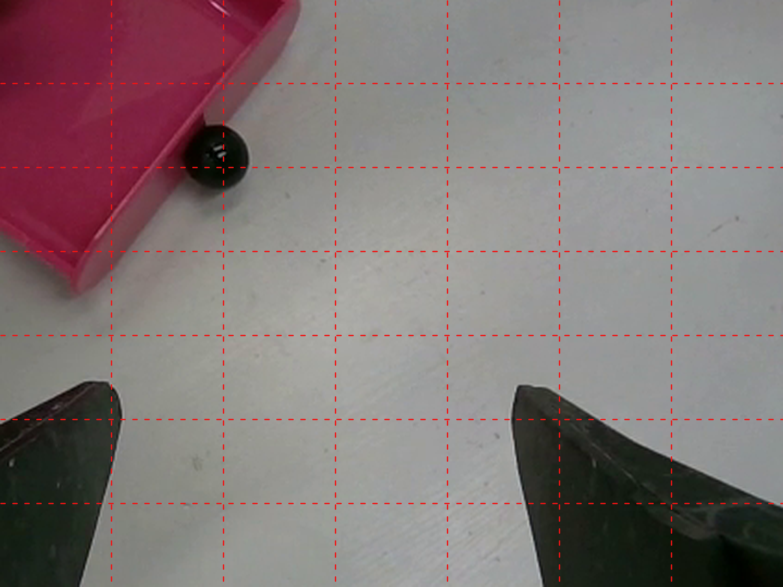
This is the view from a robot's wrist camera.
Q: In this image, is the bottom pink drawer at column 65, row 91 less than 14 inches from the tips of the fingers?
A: Yes
